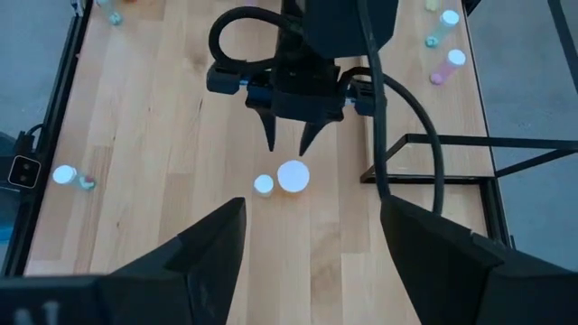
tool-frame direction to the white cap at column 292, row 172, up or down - down
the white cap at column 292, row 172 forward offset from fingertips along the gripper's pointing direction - 28 cm
